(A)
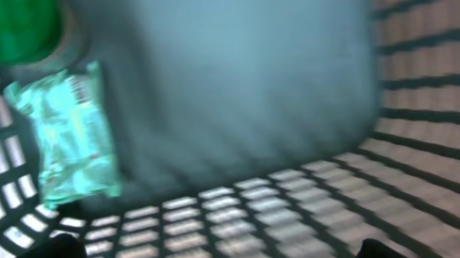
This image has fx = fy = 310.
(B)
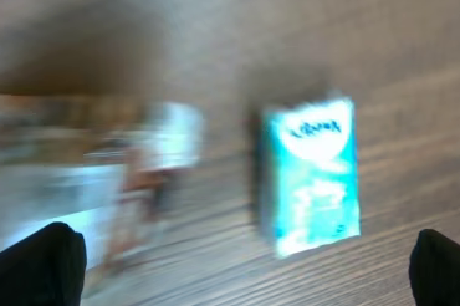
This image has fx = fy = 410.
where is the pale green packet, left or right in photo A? left
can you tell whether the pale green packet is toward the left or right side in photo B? right
